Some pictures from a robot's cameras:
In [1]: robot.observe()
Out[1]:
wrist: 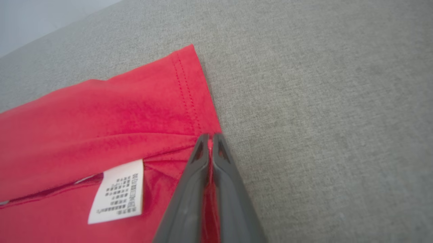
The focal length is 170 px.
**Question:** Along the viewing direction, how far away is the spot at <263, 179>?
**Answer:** 93 mm

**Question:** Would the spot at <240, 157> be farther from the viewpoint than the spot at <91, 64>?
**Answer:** No

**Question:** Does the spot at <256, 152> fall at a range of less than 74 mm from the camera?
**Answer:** No

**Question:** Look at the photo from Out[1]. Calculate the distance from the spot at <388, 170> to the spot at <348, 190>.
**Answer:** 24 mm

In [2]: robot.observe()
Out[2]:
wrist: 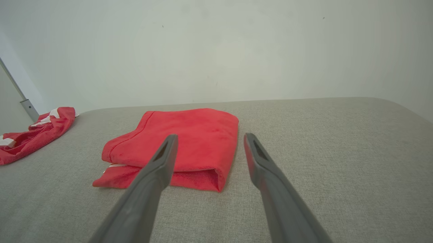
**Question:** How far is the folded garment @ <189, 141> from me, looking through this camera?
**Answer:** 258 mm

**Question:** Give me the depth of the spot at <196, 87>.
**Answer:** 727 mm

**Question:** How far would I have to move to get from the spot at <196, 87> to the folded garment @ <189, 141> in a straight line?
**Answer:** 503 mm

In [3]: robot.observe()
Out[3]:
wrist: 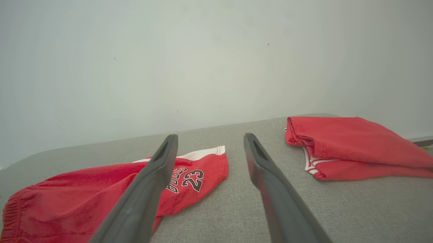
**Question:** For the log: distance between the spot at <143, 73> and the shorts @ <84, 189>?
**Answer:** 500 mm

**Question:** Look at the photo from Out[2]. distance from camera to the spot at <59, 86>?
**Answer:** 891 mm

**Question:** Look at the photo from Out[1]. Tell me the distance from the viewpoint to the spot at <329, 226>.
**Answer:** 81 mm

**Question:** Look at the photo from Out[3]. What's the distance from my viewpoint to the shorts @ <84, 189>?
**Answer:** 213 mm

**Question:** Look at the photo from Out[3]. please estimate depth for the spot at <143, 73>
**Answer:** 622 mm

